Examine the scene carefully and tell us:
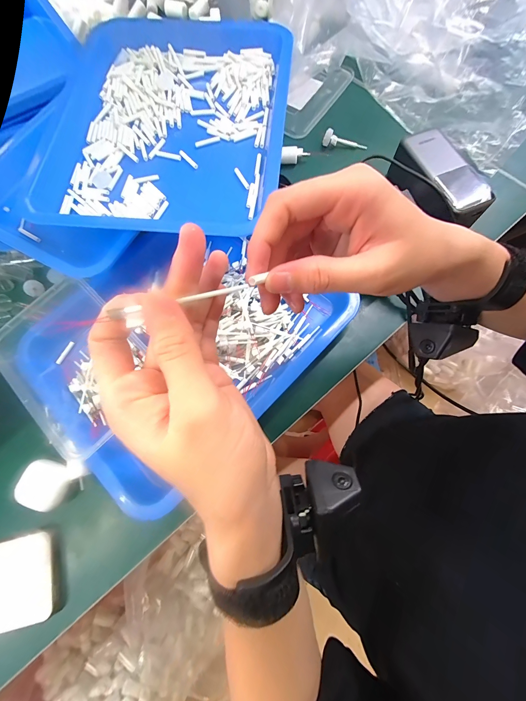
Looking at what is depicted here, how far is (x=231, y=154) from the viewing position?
0.32m

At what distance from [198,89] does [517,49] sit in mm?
375

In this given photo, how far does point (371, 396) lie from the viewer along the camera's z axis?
0.50m

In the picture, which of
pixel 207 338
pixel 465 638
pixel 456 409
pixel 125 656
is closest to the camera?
pixel 207 338

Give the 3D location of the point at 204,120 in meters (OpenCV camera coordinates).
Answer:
(-0.072, -0.284, 0.334)

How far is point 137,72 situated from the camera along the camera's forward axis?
1.150ft

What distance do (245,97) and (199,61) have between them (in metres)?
0.10

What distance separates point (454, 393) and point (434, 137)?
2.993ft

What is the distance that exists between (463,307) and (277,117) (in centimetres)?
28.8

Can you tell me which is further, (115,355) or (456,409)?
(456,409)

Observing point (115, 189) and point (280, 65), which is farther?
point (280, 65)

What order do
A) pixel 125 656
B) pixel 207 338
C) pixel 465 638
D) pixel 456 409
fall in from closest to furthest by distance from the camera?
1. pixel 207 338
2. pixel 465 638
3. pixel 125 656
4. pixel 456 409

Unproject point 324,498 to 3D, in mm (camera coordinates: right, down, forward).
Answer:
(34, 82, 150)

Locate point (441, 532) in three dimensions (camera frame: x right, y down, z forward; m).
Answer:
(0.230, 0.236, 0.350)

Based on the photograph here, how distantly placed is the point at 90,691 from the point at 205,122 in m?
0.96

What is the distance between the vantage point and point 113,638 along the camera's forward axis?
0.53 m

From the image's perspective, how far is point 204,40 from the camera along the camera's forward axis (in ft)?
1.20

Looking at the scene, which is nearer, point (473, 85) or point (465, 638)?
point (465, 638)

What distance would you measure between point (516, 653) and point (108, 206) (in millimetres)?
618

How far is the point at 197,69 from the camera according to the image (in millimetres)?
361

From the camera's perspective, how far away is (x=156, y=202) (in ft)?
0.98

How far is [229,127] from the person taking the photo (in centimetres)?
32.9

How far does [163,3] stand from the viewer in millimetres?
514
